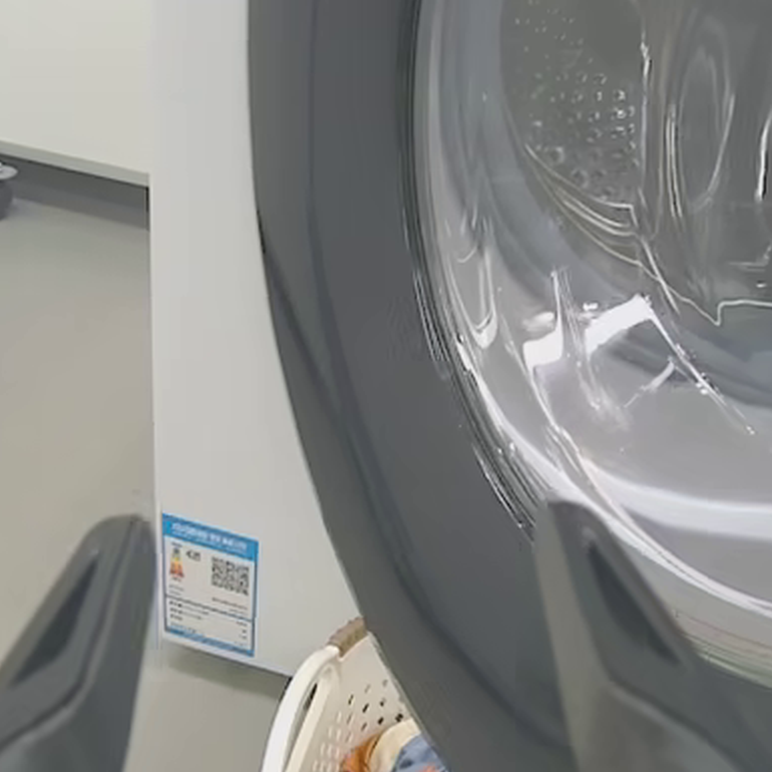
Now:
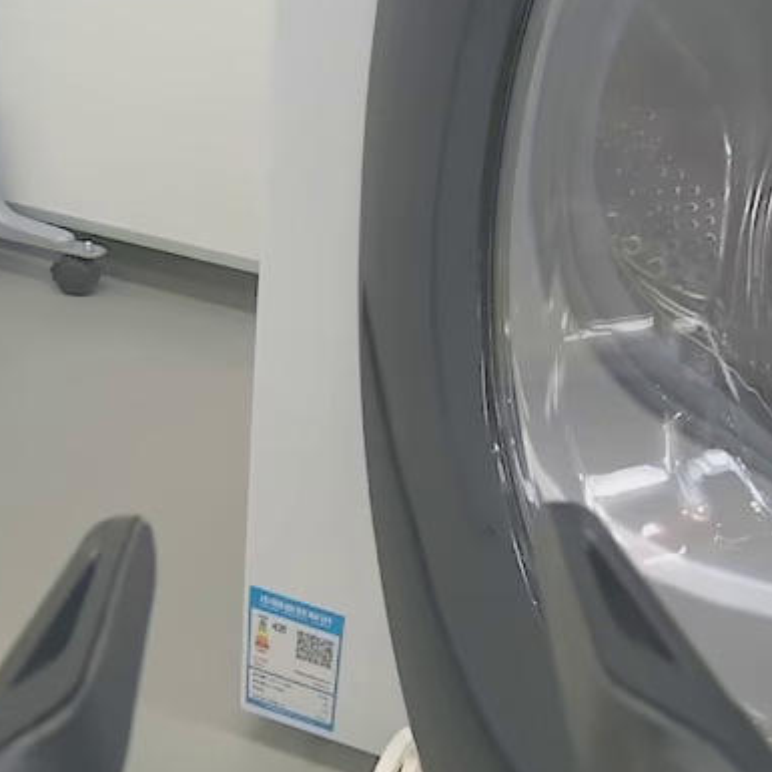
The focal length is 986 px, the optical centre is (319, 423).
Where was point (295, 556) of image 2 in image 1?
[208, 484]
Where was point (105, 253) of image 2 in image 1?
[15, 174]
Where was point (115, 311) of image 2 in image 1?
[28, 236]
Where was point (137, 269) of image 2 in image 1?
[50, 190]
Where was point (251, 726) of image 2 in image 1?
[172, 656]
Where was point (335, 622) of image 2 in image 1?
[250, 547]
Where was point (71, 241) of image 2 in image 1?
out of view
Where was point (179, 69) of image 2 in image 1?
out of view
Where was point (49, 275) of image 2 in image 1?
out of view
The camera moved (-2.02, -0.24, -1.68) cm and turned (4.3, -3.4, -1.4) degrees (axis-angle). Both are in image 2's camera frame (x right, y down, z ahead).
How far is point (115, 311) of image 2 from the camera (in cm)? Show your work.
In image 1: (28, 236)
Lens distortion: small
Without the rotation = (28, 236) rotated by (-4.3, 3.4, 1.4) degrees = (97, 308)
Disparity in x = 97 - 115 = -18 px
Pixels from centre = 97 - 319 = -222 px
Depth = (focal length * move right - pixels from centre * move ahead) / disparity = (986 * (-2.02) - (-222) * (-1.68)) / (-18) = (-1991.72 - 372.96) / (-18) = -2364.68 / (-18) = 131.4 cm
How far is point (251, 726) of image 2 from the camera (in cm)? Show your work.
In image 1: (172, 656)
Lens distortion: small
Without the rotation = (172, 656) rotated by (-4.3, 3.4, 1.4) degrees = (222, 731)
Disparity in x = 222 - 251 = -29 px
Pixels from centre = 222 - 319 = -97 px
Depth = (focal length * move right - pixels from centre * move ahead) / disparity = (986 * (-2.02) - (-97) * (-1.68)) / (-29) = (-1991.72 - 162.96) / (-29) = -2154.68 / (-29) = 74.3 cm
